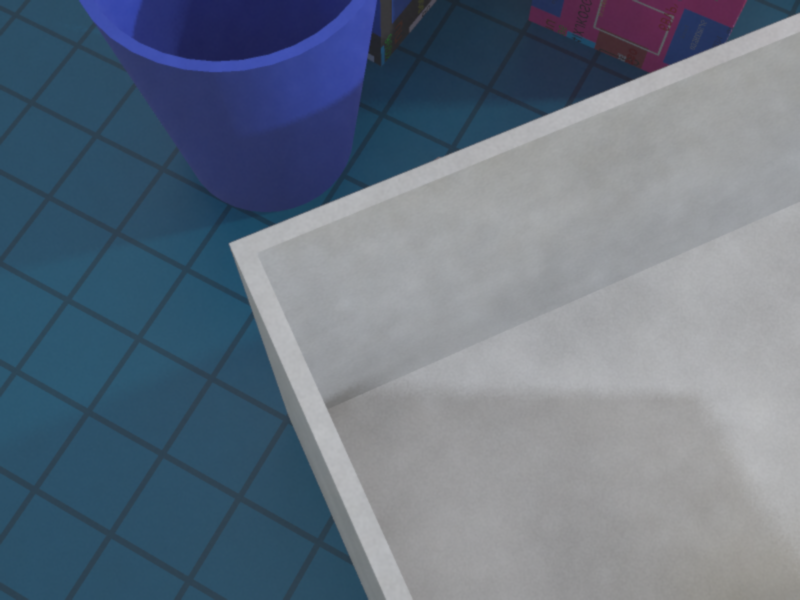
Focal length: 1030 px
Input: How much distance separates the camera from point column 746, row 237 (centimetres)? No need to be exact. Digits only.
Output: 33
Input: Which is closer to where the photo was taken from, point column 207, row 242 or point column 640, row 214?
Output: point column 640, row 214
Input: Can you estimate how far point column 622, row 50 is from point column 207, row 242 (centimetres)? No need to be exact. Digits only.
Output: 16
